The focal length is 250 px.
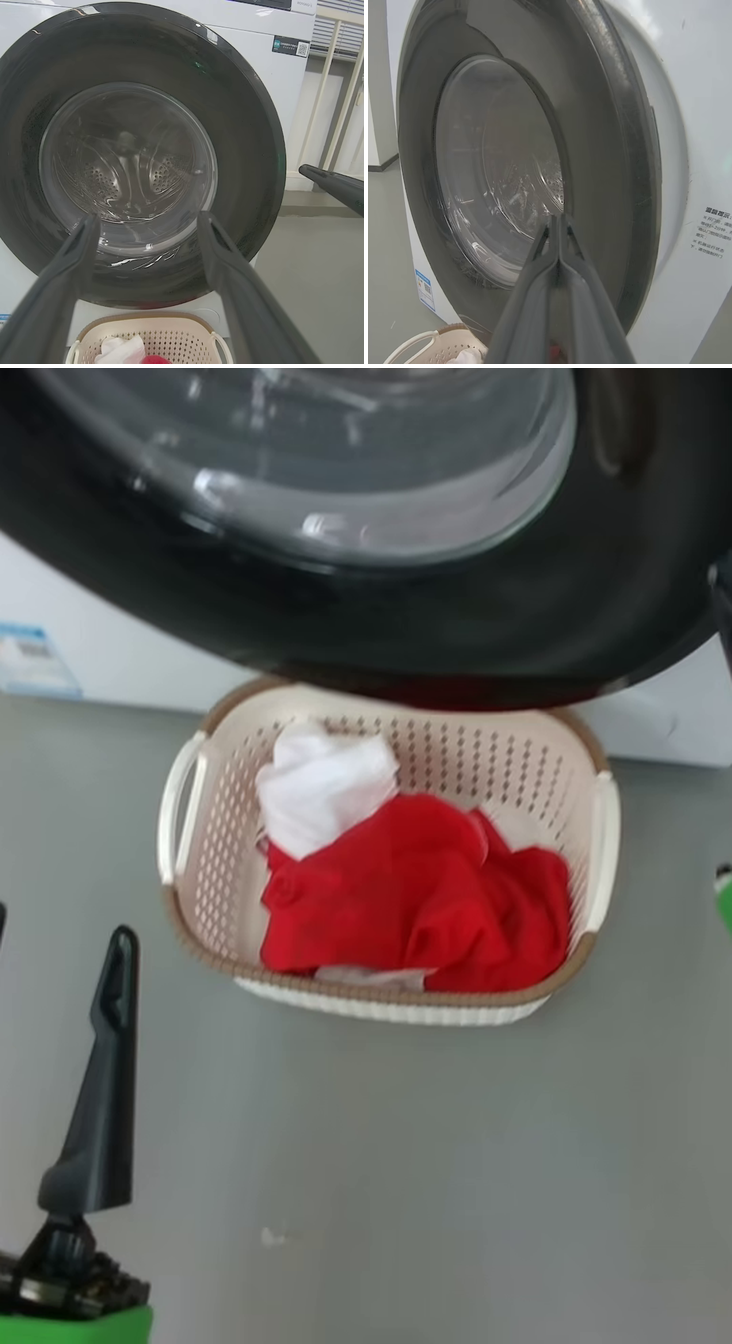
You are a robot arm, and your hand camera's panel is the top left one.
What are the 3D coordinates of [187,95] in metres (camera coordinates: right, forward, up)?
(0.009, 0.406, 0.139)

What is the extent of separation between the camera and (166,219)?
1.661ft

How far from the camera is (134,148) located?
457mm

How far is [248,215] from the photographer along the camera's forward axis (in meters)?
0.470

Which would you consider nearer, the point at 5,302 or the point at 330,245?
the point at 5,302

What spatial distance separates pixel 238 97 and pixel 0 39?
365 mm

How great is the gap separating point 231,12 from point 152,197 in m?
0.341

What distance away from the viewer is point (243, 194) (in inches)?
18.36

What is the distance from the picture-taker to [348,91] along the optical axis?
5.090ft

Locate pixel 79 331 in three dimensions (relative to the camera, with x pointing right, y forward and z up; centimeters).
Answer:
(-24.5, 54.8, -35.9)

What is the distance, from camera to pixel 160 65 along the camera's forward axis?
1.222 ft

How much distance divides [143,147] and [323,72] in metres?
1.448

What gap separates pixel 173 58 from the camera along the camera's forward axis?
364 mm

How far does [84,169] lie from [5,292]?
32.5 cm

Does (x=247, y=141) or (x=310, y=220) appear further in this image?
(x=310, y=220)

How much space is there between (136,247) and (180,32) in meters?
0.381

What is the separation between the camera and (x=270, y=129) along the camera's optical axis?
16.02 inches

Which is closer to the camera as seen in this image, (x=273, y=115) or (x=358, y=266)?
(x=273, y=115)

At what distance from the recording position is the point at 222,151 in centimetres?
45.0

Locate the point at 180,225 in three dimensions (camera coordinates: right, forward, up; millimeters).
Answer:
(-3, 503, -90)

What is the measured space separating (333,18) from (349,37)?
7.27 inches
